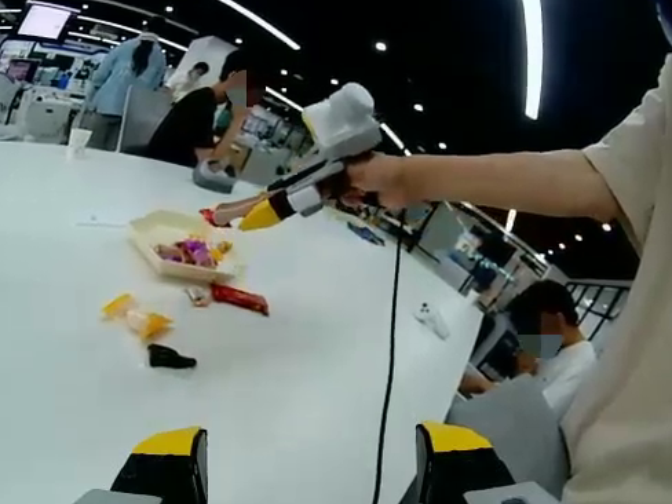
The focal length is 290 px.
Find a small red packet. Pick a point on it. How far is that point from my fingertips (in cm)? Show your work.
Where the fingertips would meet: at (300, 405), depth ≈ 12.4 cm
Small red packet: at (225, 295), depth ≈ 41.1 cm
Ahead = object depth − fingertip depth = 41.1 − 12.4 = 28.7 cm
Right of the fingertips ≈ -11.4 cm
Down from the fingertips ≈ -4.7 cm
Distance = √(ahead² + right² + down²) = √(28.7² + (-11.4)² + (-4.7)²) = 31.2 cm
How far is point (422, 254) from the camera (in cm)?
488.0
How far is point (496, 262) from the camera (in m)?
3.767
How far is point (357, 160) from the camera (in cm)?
29.3
